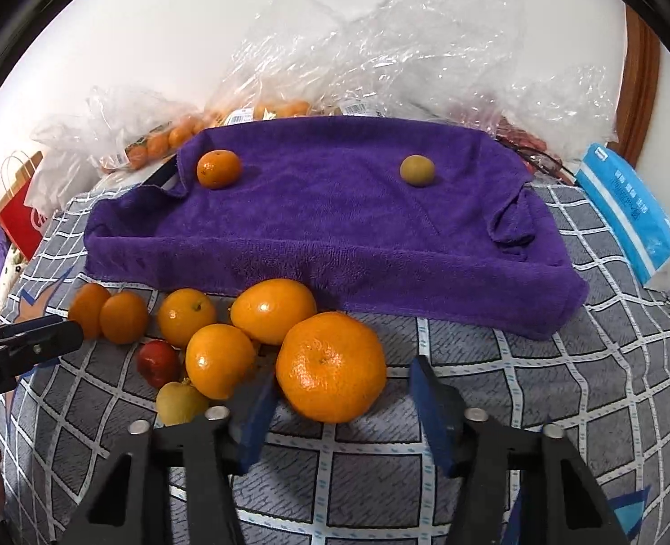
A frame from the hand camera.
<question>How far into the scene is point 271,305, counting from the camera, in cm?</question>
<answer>11.7</answer>
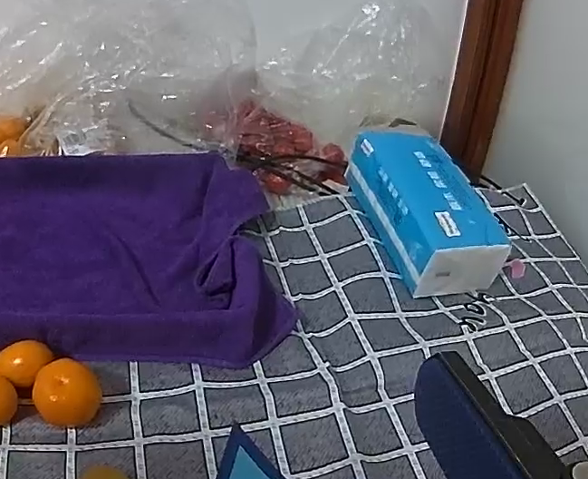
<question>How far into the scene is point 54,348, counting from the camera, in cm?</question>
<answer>34.9</answer>
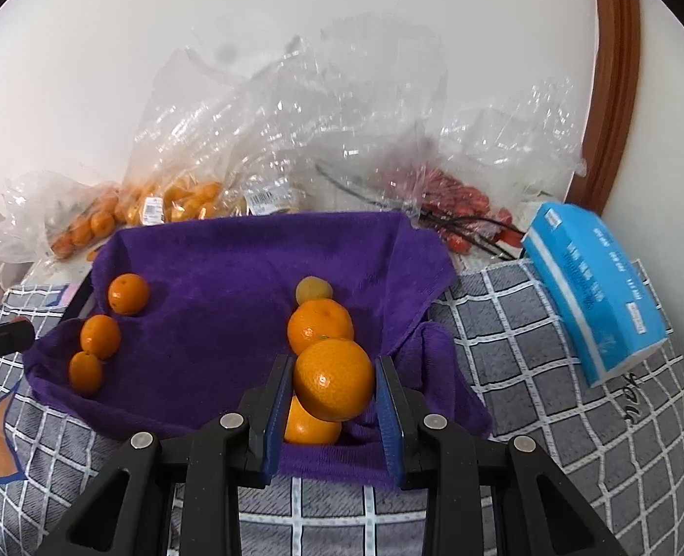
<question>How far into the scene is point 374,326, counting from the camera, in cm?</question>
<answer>22.1</answer>
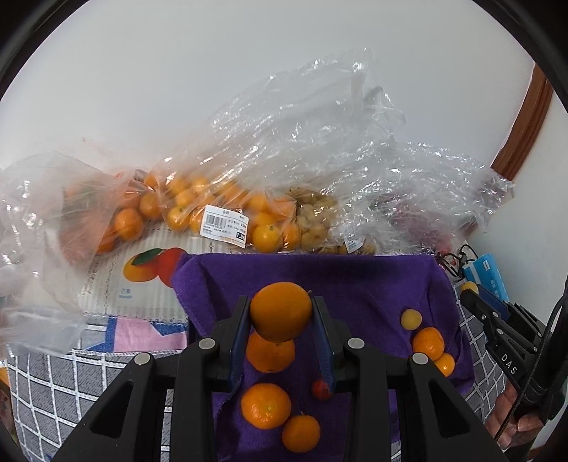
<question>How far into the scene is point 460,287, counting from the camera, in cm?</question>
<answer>28.5</answer>
